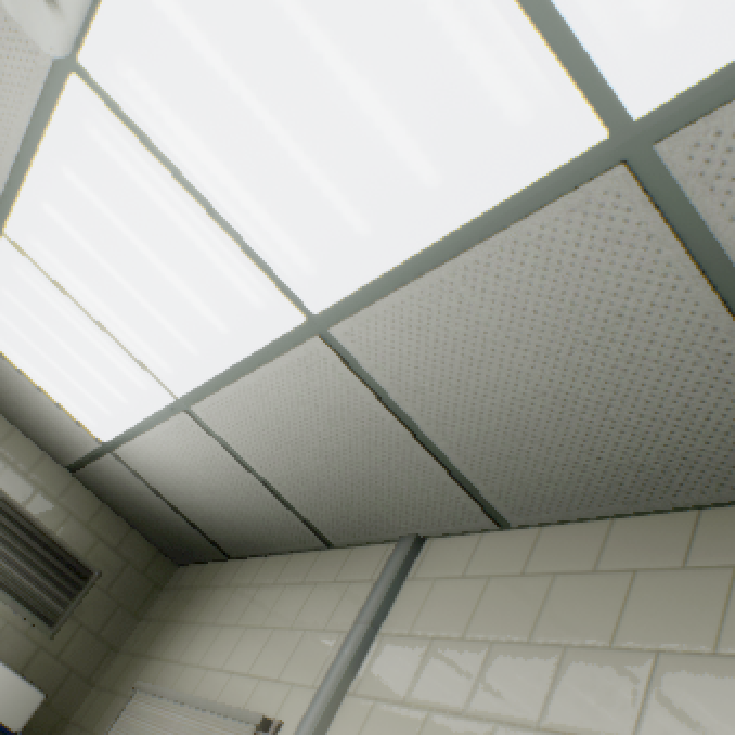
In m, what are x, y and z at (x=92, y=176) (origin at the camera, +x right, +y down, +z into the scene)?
(-0.87, -0.59, 2.15)

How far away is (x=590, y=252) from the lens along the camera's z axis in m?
1.63

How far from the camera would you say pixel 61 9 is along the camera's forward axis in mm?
1706

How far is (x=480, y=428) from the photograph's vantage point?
7.10 feet

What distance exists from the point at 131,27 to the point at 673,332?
144 centimetres

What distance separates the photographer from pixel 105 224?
2.28m

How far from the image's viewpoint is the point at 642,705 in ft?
5.40

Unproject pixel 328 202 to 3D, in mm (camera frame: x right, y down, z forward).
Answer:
(-113, -405, 1833)

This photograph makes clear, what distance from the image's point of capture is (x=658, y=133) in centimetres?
143

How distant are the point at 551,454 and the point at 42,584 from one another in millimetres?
3245

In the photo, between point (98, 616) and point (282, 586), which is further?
point (98, 616)

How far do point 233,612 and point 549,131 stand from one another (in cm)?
277

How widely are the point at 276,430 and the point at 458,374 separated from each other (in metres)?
0.91

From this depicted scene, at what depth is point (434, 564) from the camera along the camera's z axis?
260 cm

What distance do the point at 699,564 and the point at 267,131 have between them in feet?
5.02

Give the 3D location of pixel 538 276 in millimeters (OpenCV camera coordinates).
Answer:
(375, -194, 1723)

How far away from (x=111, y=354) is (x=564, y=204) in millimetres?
1986

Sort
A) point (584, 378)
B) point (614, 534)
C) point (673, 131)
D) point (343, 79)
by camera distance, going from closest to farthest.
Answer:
point (673, 131), point (343, 79), point (584, 378), point (614, 534)

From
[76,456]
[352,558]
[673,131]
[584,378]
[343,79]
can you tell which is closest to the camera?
[673,131]

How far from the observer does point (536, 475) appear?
2200 millimetres

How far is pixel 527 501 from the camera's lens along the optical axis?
2.30 m

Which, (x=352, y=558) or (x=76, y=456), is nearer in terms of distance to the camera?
(x=352, y=558)

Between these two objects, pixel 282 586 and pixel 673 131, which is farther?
pixel 282 586
